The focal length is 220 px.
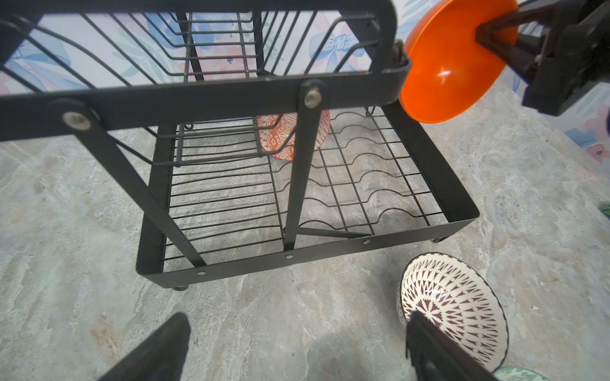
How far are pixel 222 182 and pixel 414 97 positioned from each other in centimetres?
28.8

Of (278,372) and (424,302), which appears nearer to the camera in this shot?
(278,372)

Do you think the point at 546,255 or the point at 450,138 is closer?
the point at 546,255

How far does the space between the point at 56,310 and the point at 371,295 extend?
379 mm

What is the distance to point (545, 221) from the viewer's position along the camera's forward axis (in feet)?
1.292

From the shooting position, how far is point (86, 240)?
0.951ft

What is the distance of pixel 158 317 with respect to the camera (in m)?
0.255

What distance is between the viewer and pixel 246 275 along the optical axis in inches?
11.46

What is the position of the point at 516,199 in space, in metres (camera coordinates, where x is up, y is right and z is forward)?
(-0.015, 0.379, 0.414)

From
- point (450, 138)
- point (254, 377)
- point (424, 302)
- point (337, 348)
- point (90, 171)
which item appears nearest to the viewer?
point (254, 377)

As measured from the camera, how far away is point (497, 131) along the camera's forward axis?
20.09 inches

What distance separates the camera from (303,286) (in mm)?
292

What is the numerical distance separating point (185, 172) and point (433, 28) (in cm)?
37.0

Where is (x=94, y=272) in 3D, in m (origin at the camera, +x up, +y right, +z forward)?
(-0.096, -0.267, 0.272)

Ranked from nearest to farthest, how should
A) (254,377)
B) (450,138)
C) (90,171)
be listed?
(254,377)
(90,171)
(450,138)

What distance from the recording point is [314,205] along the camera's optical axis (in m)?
0.358

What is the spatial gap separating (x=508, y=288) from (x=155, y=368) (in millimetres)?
429

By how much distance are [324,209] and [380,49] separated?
0.883 ft

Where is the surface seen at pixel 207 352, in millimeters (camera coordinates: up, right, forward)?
(-170, -109, 243)

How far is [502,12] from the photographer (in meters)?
0.220

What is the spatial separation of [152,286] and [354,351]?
0.844 feet

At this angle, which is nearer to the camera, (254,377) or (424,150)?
(254,377)

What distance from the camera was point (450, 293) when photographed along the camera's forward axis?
0.942 ft
